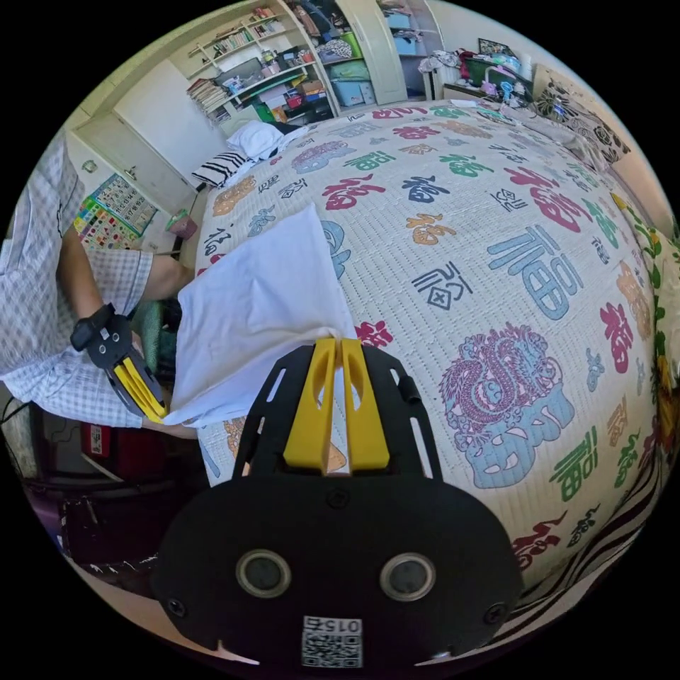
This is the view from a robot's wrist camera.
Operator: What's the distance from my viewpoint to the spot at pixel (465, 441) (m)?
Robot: Approx. 0.190 metres
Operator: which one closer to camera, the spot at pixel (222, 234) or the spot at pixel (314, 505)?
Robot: The spot at pixel (314, 505)
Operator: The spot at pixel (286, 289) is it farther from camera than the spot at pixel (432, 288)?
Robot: Yes
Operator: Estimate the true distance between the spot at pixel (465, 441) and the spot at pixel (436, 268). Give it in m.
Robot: Approx. 0.228 metres
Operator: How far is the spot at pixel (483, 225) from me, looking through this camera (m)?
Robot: Approx. 0.239 metres
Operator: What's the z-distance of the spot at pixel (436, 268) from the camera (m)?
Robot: Approx. 0.247 metres
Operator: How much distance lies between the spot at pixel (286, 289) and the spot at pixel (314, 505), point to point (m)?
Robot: Approx. 0.303 metres
